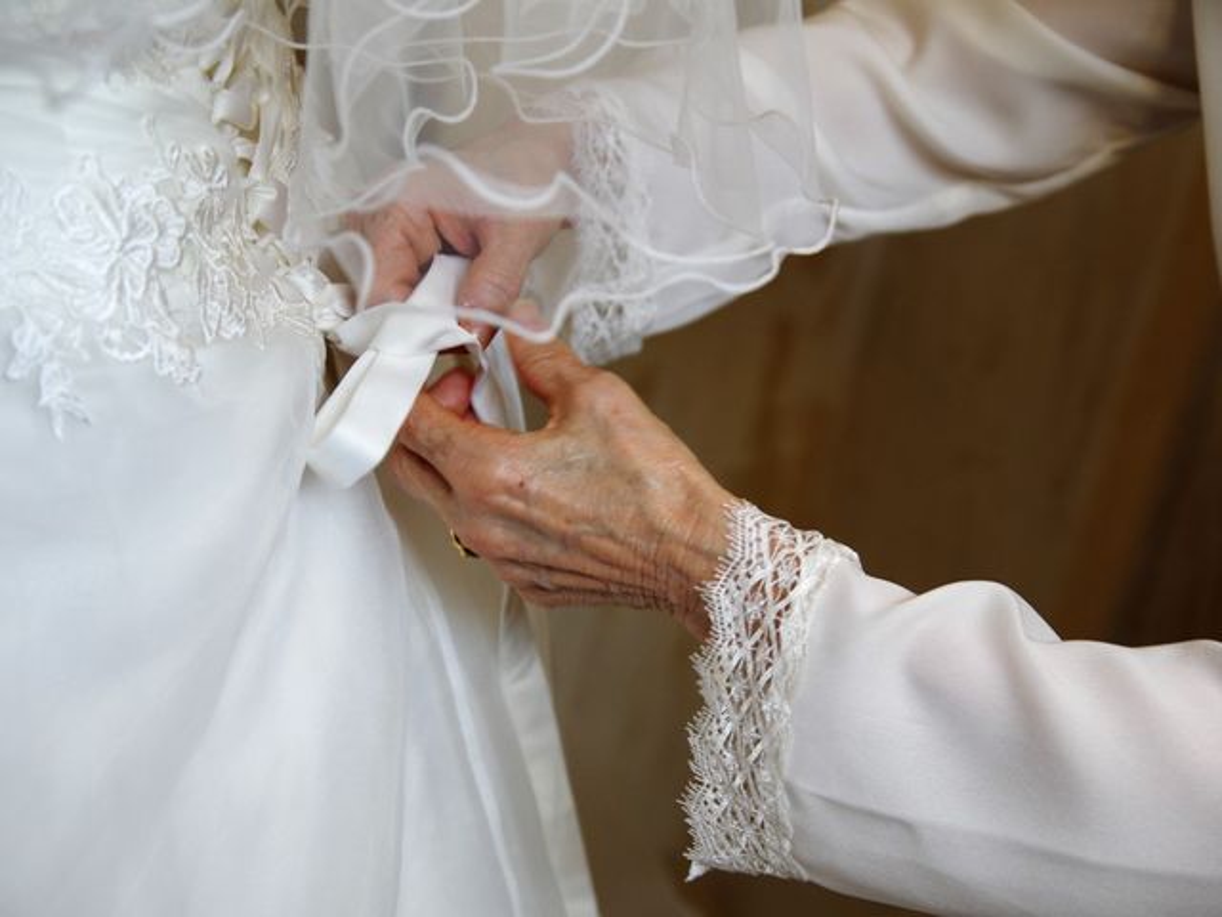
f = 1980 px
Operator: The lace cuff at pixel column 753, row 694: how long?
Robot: 13.1 cm
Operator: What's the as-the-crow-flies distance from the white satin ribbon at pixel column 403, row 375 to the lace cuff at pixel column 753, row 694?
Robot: 17.3 cm
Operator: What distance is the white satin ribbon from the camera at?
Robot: 71.8 cm
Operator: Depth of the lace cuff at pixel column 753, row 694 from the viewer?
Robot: 72.5 cm
